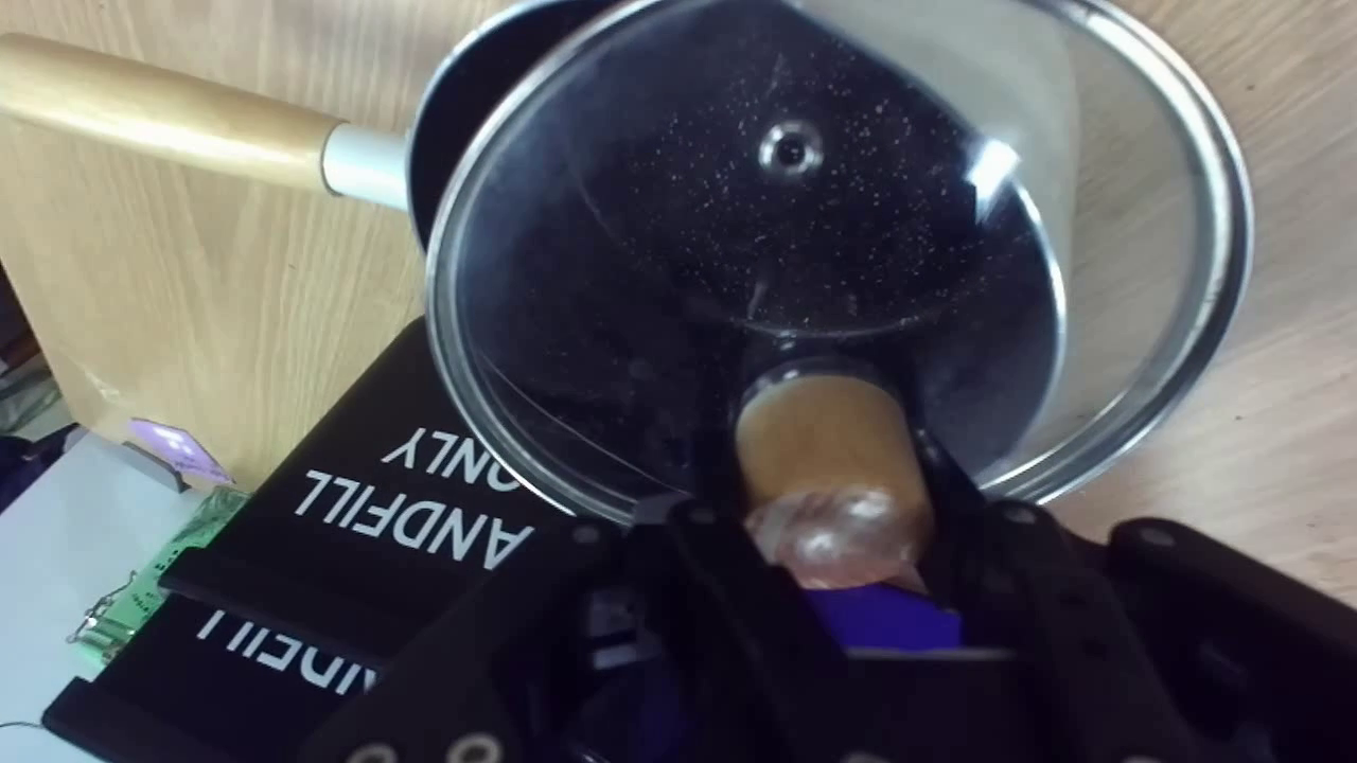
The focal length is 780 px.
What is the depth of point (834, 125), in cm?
15.6
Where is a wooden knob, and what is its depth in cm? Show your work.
Position in the image: (841, 517)
Opposite edges: (820, 376), (848, 586)
Apparent span = √((848 - 820)² + (586 - 376)²) = 212 px
Physical span ≈ 4.4 cm
Distance = focal length × physical span / apparent span = 780 × 4.4 / 212 = 16.2 cm
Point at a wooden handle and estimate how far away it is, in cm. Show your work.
Position in the image: (162, 112)
Opposite edges: (152, 154), (174, 72)
Apparent span = √((174 - 152)² + (154 - 72)²) = 85 px
Physical span ≈ 2.4 cm
Distance = focal length × physical span / apparent span = 780 × 2.4 / 85 = 22.0 cm
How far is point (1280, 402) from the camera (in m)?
0.244
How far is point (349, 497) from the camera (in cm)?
29.7
